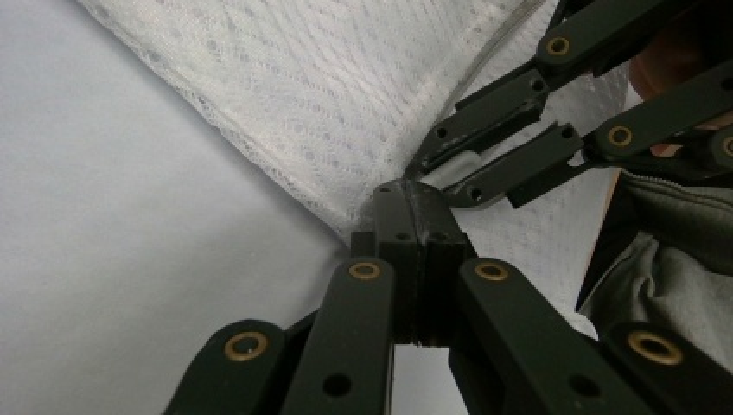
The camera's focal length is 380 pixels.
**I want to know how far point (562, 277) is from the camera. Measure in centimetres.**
Roughly 16.8 cm from the viewpoint.

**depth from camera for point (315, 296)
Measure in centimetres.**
10.4 cm, roughly.

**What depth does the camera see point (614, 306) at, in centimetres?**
About 26.1 cm.

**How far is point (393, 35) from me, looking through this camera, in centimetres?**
Around 13.2 cm.

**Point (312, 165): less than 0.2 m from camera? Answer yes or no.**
Yes.

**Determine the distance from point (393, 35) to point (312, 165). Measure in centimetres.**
Around 5.9 cm, point to point.

